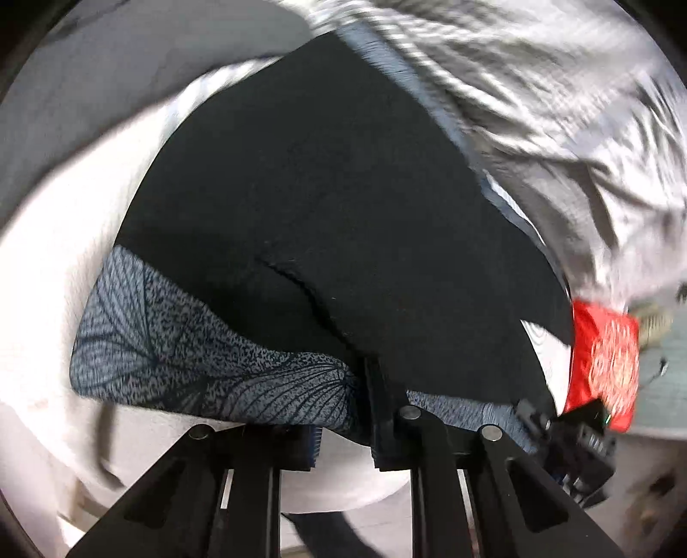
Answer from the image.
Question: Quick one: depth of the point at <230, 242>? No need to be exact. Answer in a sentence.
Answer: The point at <230, 242> lies at roughly 5 inches from the camera.

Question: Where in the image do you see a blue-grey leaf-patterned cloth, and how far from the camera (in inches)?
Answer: <180, 339>, 4 inches

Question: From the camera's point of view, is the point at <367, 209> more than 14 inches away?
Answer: No

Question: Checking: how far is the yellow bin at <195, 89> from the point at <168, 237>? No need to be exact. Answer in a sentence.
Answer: I can't spot any yellow bin.

